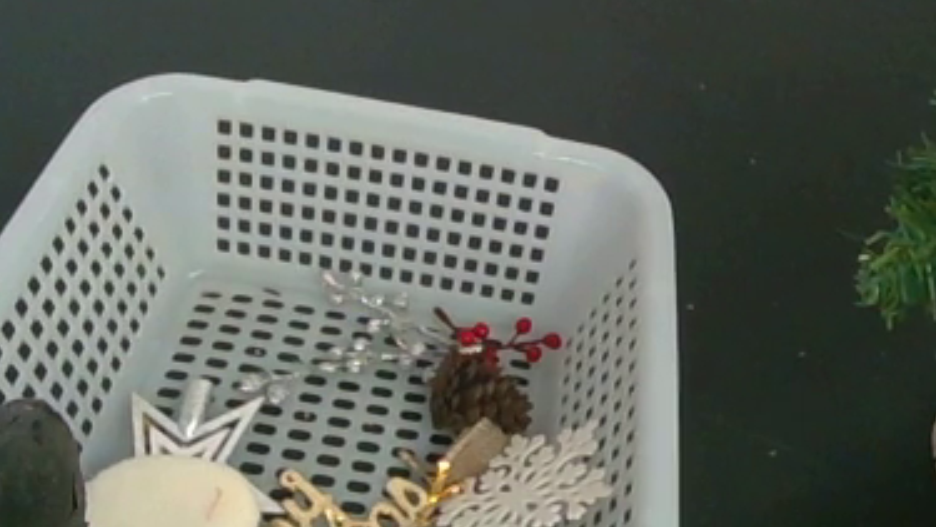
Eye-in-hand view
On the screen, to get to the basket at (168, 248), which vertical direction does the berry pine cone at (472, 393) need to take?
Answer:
up
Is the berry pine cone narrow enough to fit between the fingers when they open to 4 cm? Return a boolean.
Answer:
true
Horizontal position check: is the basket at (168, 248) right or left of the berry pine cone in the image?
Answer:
left
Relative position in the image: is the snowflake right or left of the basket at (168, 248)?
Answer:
right
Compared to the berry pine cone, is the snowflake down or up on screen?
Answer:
down
